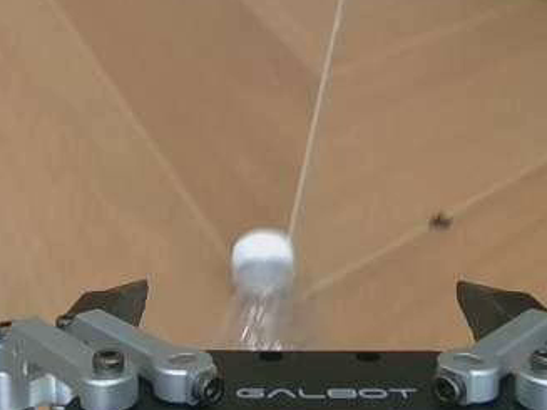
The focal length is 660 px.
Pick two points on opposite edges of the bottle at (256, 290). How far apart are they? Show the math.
Real size: about 3.1 cm
Endpoints: (235, 290), (291, 290)
Apparent size = 291 - 235 = 56 px
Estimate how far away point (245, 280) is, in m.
0.335
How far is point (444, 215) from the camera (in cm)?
40.7
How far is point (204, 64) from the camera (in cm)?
47.4
